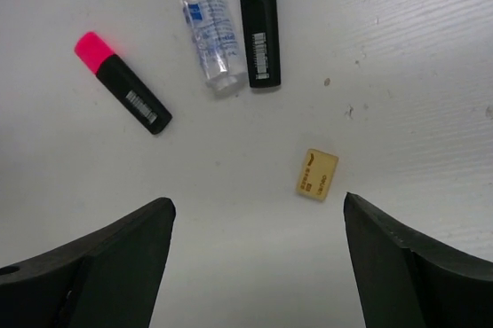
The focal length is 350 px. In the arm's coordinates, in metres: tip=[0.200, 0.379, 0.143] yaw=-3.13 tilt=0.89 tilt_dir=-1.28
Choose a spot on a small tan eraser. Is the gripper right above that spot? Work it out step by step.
Small tan eraser: pixel (319, 165)
Going straight down, the gripper lands at: (313, 181)
Offset right in the picture ≈ 0.005 m
Offset up in the picture ≈ 0.011 m
Picture right, in the arm's axes = (cos(yaw), sin(yaw)) = (cos(-3.13), sin(-3.13)) = (-1.000, -0.012)
Picture up, in the arm's axes = (-sin(yaw), cos(yaw)) = (0.012, -1.000)
Move = offset right × picture right + offset up × picture up = 0.005 × (-1.000, -0.012) + 0.011 × (0.012, -1.000) = (-0.005, -0.011) m
Goal = tip + move = (0.200, 0.379) + (-0.005, -0.011) = (0.195, 0.368) m
Distance to move = √((-0.005)² + (-0.011)²) = 0.012 m
Lined up (within 0.02 m)? 0.012 < 0.02, so yes
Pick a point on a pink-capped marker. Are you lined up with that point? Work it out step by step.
Pink-capped marker: pixel (106, 65)
Going straight down, the gripper lands at: (313, 181)
Offset right in the picture ≈ -0.171 m
Offset up in the picture ≈ 0.094 m
Picture right, in the arm's axes = (cos(yaw), sin(yaw)) = (cos(-3.13), sin(-3.13)) = (-1.000, -0.012)
Picture up, in the arm's axes = (-sin(yaw), cos(yaw)) = (0.012, -1.000)
Move = offset right × picture right + offset up × picture up = -0.171 × (-1.000, -0.012) + 0.094 × (0.012, -1.000) = (0.172, -0.092) m
Goal = tip + move = (0.200, 0.379) + (0.172, -0.092) = (0.372, 0.287) m
Distance to move = √(0.172² + (-0.092)²) = 0.195 m
Lined up (within 0.02 m)? 0.195 ≥ 0.02, so no
